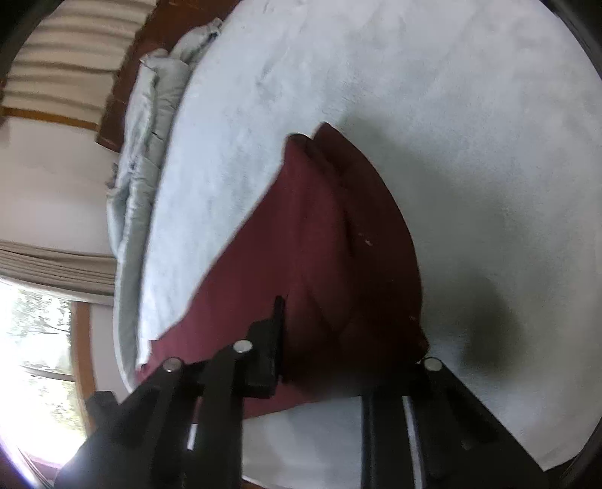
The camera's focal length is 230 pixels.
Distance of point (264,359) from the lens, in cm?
about 8 cm
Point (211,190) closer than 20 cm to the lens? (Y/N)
N
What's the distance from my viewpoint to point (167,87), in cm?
about 80 cm
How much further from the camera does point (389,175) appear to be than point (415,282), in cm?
about 2 cm
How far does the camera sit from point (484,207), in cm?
about 9 cm
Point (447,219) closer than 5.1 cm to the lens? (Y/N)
N
